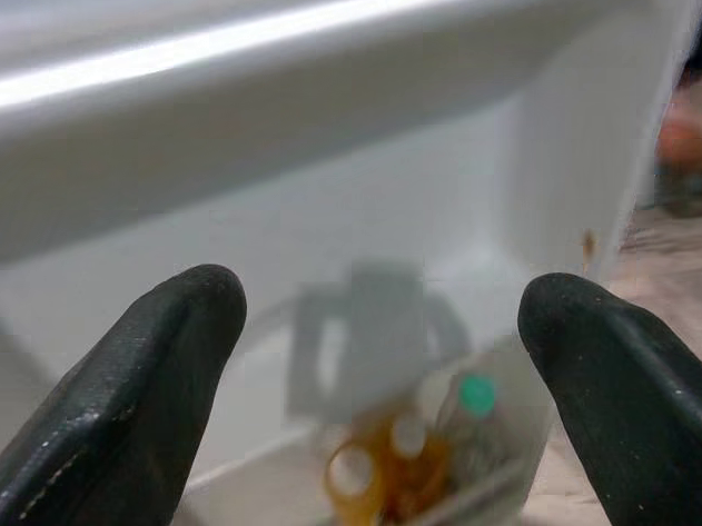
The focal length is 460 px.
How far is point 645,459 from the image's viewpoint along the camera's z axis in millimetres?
66

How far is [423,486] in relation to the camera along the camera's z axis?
0.429m

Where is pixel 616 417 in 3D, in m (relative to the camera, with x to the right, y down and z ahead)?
(0.043, 0.025, 0.072)

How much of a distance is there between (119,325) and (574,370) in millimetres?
79

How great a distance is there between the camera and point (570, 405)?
0.270 feet

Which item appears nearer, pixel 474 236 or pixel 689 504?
pixel 689 504

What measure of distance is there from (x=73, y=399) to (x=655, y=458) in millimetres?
81

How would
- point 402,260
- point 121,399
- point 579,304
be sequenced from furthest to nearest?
point 402,260
point 579,304
point 121,399

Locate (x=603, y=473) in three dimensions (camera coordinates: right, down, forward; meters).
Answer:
(0.042, 0.035, 0.075)

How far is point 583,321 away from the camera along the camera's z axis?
0.081 metres

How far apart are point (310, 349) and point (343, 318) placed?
29 millimetres

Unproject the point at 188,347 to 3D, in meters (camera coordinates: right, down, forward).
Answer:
(-0.026, 0.014, 0.073)

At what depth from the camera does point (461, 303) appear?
313 millimetres

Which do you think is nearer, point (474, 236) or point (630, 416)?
point (630, 416)

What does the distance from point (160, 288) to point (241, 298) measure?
0.024m

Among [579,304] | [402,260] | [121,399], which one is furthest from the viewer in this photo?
[402,260]

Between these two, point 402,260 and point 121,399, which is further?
point 402,260

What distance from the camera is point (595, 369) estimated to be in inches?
3.04

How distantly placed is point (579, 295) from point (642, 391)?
0.024 meters

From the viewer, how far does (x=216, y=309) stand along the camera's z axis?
0.089m

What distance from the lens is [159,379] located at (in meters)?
0.064

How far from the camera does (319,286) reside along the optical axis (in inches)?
10.93
